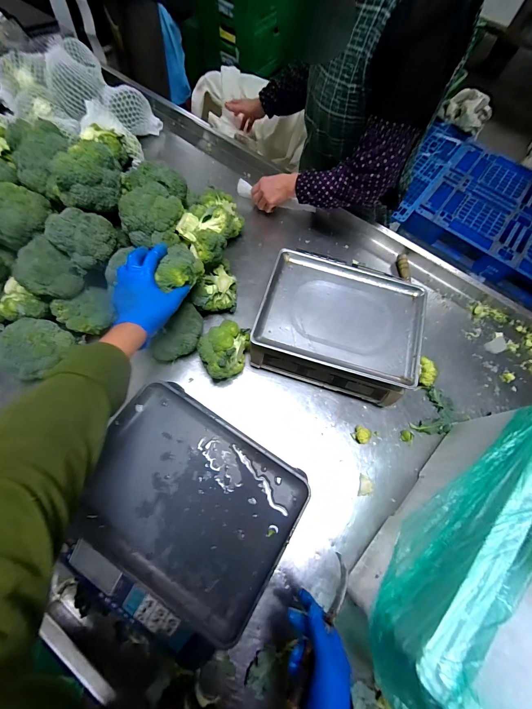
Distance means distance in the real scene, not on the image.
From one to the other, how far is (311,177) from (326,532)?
0.804 metres

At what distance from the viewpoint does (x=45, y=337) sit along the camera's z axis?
0.578 meters

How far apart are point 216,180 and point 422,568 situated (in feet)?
3.476

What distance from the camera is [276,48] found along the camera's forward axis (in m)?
1.856

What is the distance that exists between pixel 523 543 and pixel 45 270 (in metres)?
0.833

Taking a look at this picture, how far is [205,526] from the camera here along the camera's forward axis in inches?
17.58

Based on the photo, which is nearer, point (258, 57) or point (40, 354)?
point (40, 354)

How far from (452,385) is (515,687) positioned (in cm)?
50.7

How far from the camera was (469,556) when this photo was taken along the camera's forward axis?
34.3cm

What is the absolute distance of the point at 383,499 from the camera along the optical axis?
1.940 ft

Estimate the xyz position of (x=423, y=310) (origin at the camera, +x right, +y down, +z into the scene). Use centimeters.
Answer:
(34.1, -9.5, 62.1)

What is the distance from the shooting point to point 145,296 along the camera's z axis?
0.468m

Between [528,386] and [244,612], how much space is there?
0.779 metres

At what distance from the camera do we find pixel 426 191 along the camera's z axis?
6.143ft

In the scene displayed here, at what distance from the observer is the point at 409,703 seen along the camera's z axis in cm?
32.1

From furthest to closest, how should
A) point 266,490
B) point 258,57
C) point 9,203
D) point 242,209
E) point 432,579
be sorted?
point 258,57 → point 242,209 → point 9,203 → point 266,490 → point 432,579

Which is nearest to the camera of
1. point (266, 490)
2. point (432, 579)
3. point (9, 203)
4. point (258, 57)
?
point (432, 579)

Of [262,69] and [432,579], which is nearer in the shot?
[432,579]

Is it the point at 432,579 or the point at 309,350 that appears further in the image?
the point at 309,350

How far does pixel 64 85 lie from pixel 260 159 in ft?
1.921

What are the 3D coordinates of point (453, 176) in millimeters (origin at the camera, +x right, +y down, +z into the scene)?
(1275, -1211, 1944)

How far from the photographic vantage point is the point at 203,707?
1.466 feet

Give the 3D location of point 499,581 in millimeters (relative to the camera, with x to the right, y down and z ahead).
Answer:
(262, 254, 322)
